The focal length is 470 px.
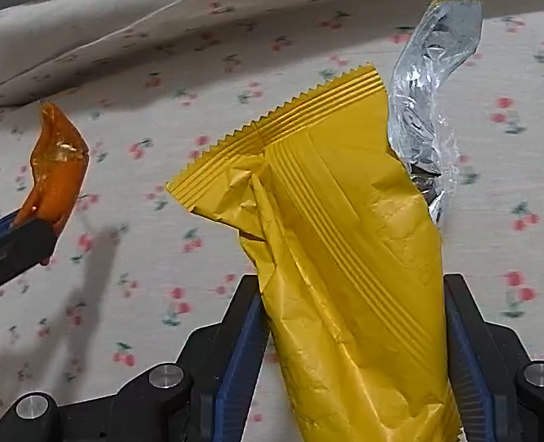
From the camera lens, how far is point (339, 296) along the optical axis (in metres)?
0.104

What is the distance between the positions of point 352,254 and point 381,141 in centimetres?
2.8

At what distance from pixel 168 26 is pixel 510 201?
0.616 ft

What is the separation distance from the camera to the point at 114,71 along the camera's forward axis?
0.918 ft

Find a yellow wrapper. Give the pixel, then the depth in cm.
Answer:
(352, 281), 10.2 cm

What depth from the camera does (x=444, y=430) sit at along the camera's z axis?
93mm

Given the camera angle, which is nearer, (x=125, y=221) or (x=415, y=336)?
(x=415, y=336)

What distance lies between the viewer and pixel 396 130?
0.116m

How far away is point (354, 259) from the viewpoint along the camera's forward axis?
0.102 meters

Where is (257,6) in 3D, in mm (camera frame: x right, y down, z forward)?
(-10, -105, 215)

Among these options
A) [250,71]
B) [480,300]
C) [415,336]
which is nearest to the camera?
[415,336]

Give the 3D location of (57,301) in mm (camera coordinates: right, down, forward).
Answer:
(-124, 48, 248)

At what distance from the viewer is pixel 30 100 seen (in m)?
0.308

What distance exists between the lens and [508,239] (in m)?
0.169

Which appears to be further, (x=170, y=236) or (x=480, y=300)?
(x=170, y=236)

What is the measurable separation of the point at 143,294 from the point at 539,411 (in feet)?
0.640

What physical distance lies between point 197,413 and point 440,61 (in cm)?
10.6

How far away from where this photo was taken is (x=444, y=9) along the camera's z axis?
0.377ft
